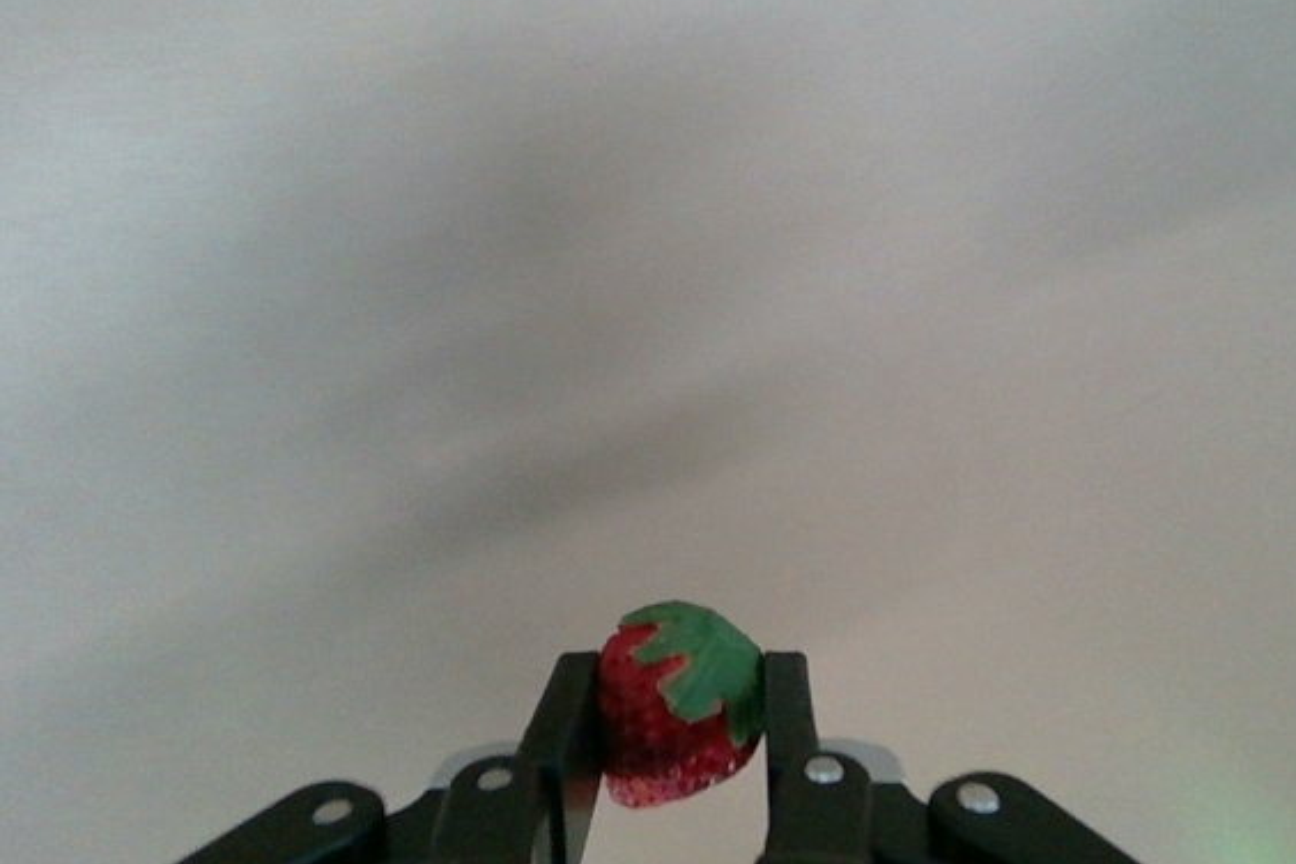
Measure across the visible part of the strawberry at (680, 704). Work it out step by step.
Real size ≈ 3.1 cm
Opposite edges: (680, 603), (680, 796)
Apparent size = 796 − 603 = 193 px
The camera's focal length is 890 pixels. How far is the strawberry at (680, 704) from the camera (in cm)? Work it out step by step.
Distance from the camera = focal length × real size / apparent size = 890 × 3.1 / 193 = 14.3 cm
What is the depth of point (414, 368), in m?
0.30
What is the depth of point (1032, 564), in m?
0.35
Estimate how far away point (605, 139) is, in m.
0.27
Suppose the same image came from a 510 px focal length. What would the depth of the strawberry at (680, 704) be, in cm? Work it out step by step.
Distance from the camera = focal length × real size / apparent size = 510 × 3.1 / 193 = 8.2 cm
